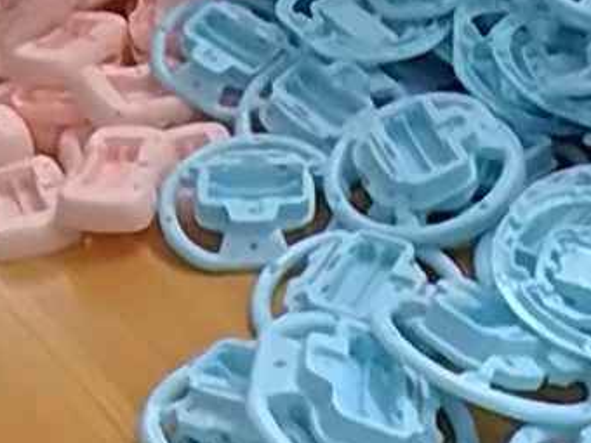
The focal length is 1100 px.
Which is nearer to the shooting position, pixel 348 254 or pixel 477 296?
pixel 477 296

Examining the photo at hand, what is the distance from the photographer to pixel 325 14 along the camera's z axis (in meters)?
0.686

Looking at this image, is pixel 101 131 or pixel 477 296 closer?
pixel 477 296

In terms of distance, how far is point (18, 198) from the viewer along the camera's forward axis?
0.652 metres

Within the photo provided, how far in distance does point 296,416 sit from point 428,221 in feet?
0.548

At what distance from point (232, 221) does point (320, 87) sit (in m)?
0.121

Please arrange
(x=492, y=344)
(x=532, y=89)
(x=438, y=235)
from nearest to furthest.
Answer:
1. (x=492, y=344)
2. (x=438, y=235)
3. (x=532, y=89)

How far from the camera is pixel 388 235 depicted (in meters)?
0.555

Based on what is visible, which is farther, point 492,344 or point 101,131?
point 101,131

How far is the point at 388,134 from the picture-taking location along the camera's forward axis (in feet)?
1.932

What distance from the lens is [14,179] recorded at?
651 mm

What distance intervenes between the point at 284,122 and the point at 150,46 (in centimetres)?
11.5

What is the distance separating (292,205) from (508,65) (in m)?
0.152

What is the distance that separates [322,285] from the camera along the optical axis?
1.762 ft

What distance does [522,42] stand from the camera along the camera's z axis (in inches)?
25.25

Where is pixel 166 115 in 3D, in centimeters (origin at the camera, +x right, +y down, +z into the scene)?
(-8.2, -6.7, 68.9)

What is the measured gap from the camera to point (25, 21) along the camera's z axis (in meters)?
0.750

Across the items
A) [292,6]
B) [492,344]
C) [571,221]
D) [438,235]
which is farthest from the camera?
[292,6]

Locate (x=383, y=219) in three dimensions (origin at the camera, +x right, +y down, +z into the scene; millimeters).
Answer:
(46, -1, 576)

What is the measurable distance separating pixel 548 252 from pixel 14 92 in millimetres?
372

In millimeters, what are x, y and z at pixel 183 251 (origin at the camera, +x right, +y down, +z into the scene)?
(-60, 16, 587)

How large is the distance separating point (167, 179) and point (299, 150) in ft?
0.248

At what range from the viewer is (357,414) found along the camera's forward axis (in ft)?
1.386
